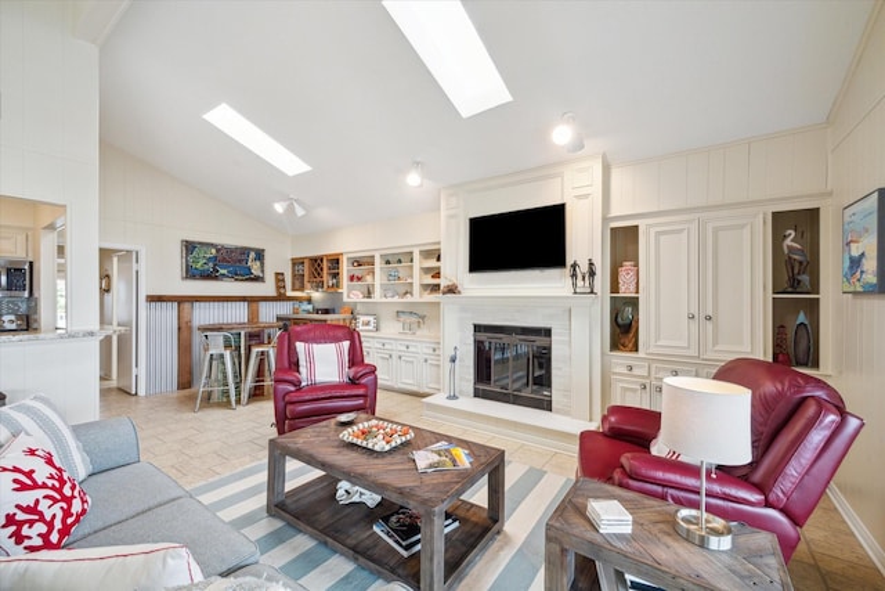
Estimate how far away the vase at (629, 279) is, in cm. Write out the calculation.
Edge pixels: (628, 261), (627, 294)
Real size ≈ 31.1 cm
Apparent size = √((628 − 627)² + (294 − 261)²) = 33 px
Focal length ≈ 380 px
Distance from the camera = focal length × real size ÷ apparent size = 380 × 31.1 ÷ 33 = 358.1 cm
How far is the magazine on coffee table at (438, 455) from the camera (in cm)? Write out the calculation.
Edge pixels: (412, 459), (469, 453)
Real size ≈ 29.2 cm
Apparent size = √((469 − 412)² + (459 − 453)²) = 57 px
Distance from the camera = focal length × real size ÷ apparent size = 380 × 29.2 ÷ 57 = 194.7 cm
